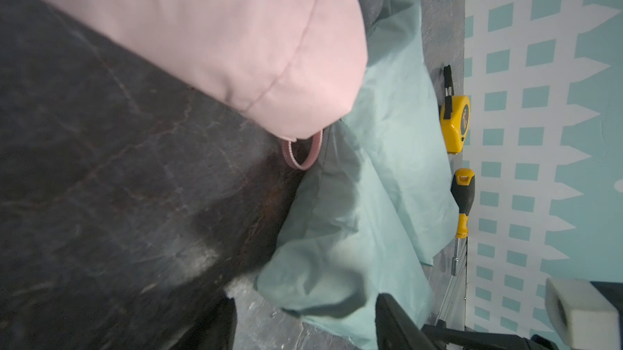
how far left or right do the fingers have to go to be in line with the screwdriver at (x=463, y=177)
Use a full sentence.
The horizontal offset in the image from the tool tip to the screwdriver at (x=463, y=177) is 24.6 centimetres right.
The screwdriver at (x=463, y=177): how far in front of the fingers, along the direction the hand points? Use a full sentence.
The gripper's remaining advance to be level with the screwdriver at (x=463, y=177) is 25.5 centimetres.
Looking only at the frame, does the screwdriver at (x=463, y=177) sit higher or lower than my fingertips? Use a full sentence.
In the frame, the screwdriver at (x=463, y=177) appears higher than the fingertips.
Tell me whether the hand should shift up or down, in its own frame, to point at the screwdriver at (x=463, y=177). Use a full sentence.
In the end effector's frame, pointing straight at the screwdriver at (x=463, y=177) requires the gripper to move down.
